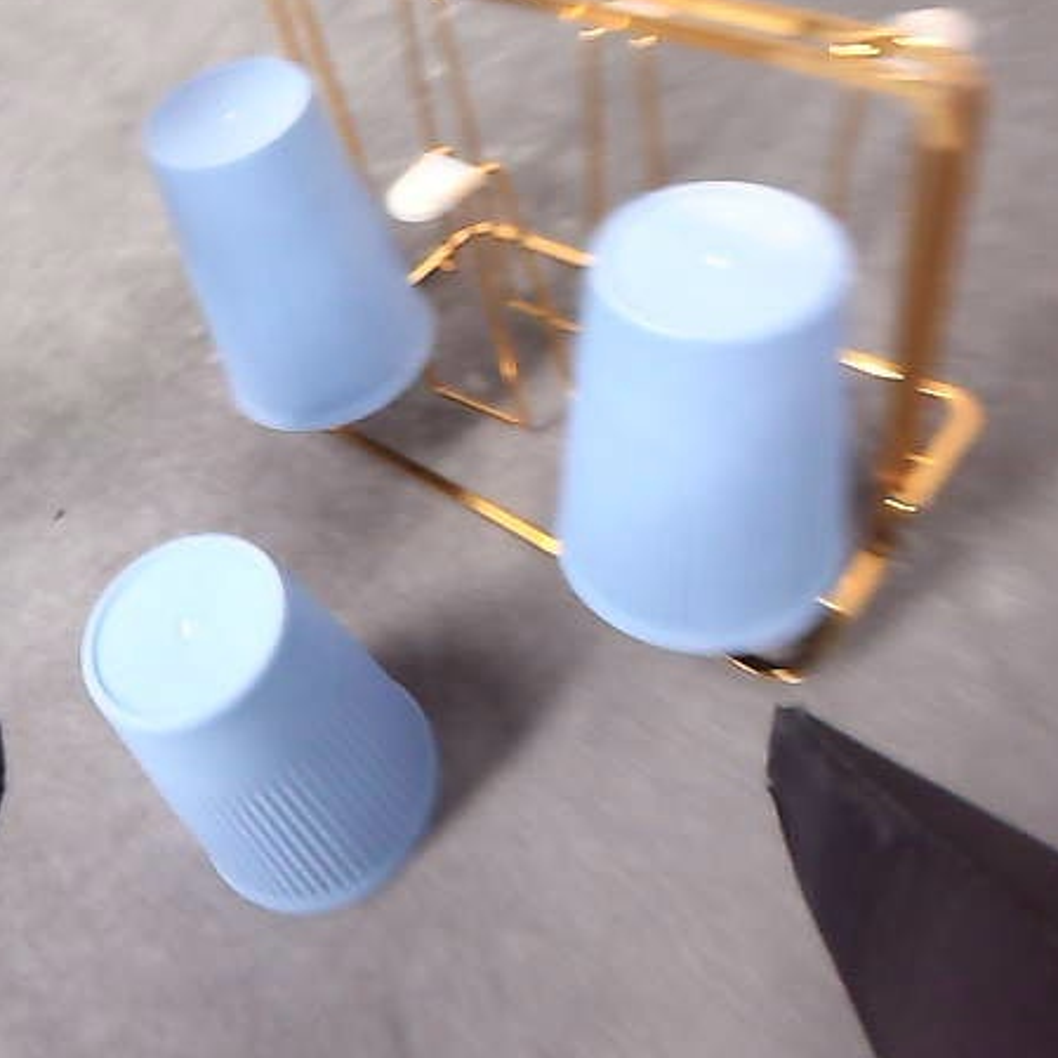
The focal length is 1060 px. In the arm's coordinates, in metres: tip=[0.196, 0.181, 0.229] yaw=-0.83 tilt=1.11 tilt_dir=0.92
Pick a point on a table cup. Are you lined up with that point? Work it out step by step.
Table cup: pixel (262, 719)
Spot straight below the gripper: below the picture
Gap right in the picture ≈ -0.067 m
Gap up in the picture ≈ 0.068 m
Picture right, in the arm's axes = (cos(yaw), sin(yaw)) = (cos(-0.83), sin(-0.83)) = (0.675, -0.738)
Picture up, in the arm's axes = (-sin(yaw), cos(yaw)) = (0.738, 0.675)
Move = gap right * picture right + gap up * picture up = -0.067 * (0.675, -0.738) + 0.068 * (0.738, 0.675) = (0.005, 0.095) m
Goal = tip + move = (0.196, 0.181) + (0.005, 0.095) = (0.201, 0.276) m
Length of the move = sqrt(0.005^2 + 0.095^2) = 0.095 m
Lined up (within 0.02 m)? 0.095 >= 0.02, so no
